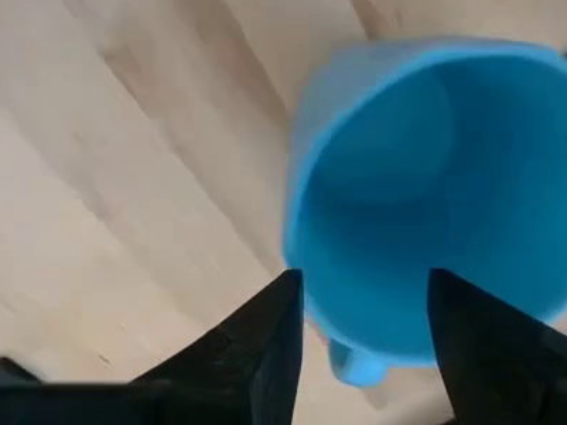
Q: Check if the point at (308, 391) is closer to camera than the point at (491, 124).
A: Nope.
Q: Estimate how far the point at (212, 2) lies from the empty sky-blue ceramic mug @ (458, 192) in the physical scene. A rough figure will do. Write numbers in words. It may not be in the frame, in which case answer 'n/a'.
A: Five inches.
